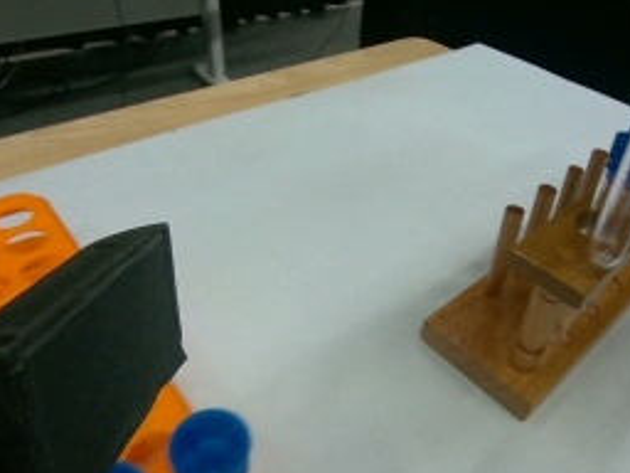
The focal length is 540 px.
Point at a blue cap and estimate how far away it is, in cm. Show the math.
Location: (210, 442)
Opposite edges: (171, 460), (247, 460)
Apparent span = 247 − 171 = 76 px
Physical span ≈ 1.5 cm
Distance = focal length × physical span / apparent span = 540 × 1.5 / 76 = 10.7 cm
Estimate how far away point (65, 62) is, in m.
1.913
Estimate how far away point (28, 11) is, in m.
1.430
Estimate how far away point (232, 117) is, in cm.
45.9
